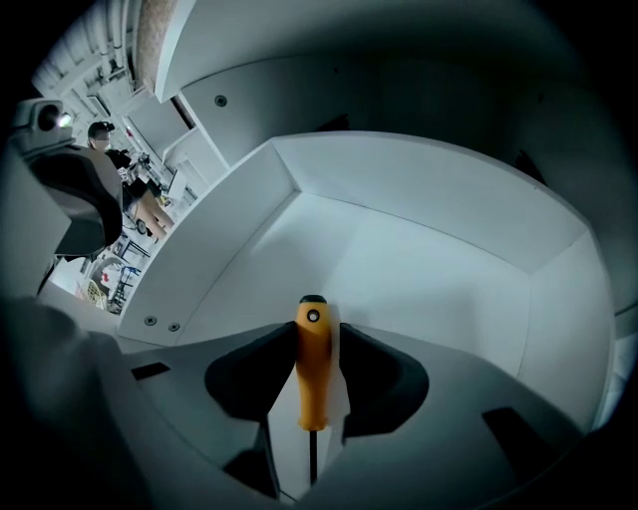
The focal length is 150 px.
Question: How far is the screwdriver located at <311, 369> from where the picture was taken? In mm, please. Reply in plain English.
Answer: It's about 90 mm away.

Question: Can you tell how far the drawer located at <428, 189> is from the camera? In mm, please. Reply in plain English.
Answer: The camera is 114 mm from the drawer located at <428, 189>.

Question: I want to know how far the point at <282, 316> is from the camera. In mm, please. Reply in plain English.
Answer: The depth is 119 mm.

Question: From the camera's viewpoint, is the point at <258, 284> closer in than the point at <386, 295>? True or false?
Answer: False

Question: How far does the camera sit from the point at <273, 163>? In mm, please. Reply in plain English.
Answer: 169 mm or so.

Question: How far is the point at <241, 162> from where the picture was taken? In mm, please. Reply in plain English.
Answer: Estimated at 141 mm.

